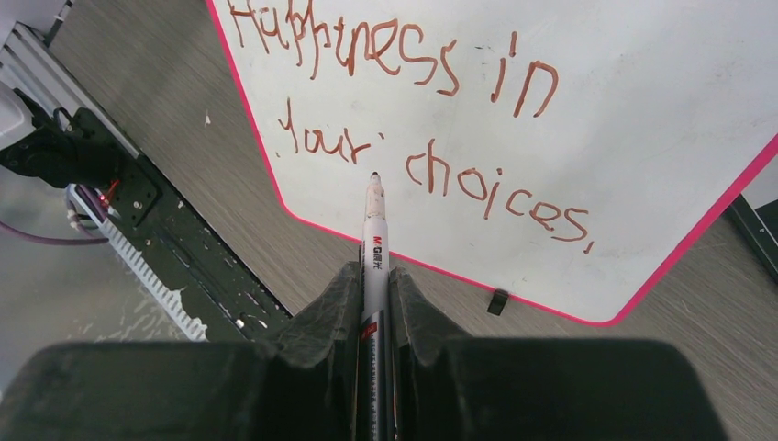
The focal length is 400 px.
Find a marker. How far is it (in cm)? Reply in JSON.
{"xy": [376, 376], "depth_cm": 10.8}
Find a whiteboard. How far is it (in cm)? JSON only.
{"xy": [560, 124], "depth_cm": 22.8}
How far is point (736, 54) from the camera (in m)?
0.169
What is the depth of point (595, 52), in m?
0.192
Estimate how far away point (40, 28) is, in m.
0.653
